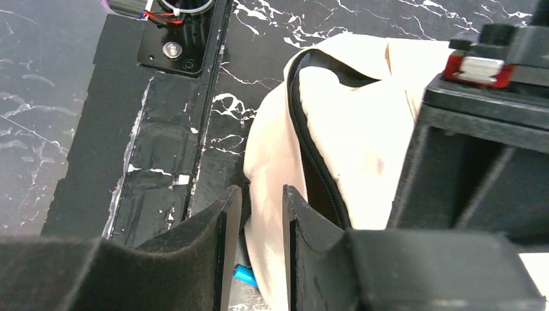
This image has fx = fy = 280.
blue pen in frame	Yes
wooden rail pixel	Not visible
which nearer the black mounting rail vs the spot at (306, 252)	spot at (306, 252)
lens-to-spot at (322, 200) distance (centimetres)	19.5
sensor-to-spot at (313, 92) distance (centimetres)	21.0
